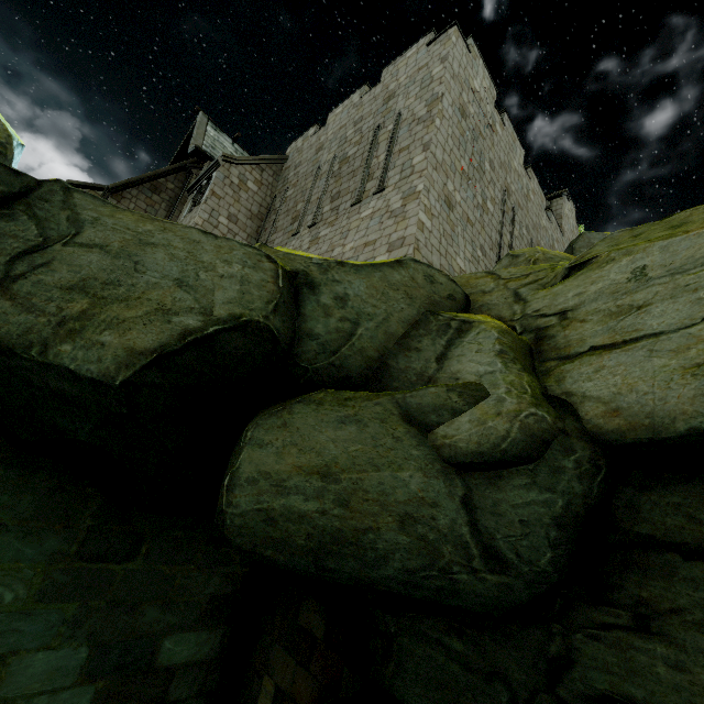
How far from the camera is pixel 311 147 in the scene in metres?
16.3

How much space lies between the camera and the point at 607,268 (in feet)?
12.6

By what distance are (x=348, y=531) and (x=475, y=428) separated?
1.50 metres

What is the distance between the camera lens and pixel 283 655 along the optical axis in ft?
17.6

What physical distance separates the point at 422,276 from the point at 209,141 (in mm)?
21935

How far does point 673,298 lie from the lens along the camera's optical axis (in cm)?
308

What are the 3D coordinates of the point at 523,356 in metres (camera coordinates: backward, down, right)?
(-3.86, 0.05, 1.88)

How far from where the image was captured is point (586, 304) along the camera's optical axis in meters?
3.82

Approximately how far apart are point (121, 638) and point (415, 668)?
4016 millimetres

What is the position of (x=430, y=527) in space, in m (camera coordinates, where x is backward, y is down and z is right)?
(-3.16, 1.58, 0.71)

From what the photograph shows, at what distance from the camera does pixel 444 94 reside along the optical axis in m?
10.7

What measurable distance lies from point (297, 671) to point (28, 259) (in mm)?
6181

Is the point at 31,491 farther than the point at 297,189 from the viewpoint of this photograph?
No

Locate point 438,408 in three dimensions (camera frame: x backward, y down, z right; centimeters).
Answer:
(-362, 58, 89)

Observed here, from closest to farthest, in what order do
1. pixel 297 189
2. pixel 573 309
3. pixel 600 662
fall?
pixel 600 662
pixel 573 309
pixel 297 189

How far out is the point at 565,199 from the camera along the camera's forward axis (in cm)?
2156

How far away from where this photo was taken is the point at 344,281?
4.27 metres

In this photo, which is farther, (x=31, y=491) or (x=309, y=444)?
(x=31, y=491)

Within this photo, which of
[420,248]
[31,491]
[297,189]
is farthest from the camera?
[297,189]

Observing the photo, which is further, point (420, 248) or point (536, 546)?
point (420, 248)

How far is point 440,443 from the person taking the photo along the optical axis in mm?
3453

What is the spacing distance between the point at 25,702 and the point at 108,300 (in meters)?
4.81

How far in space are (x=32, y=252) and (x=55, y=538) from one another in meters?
3.47
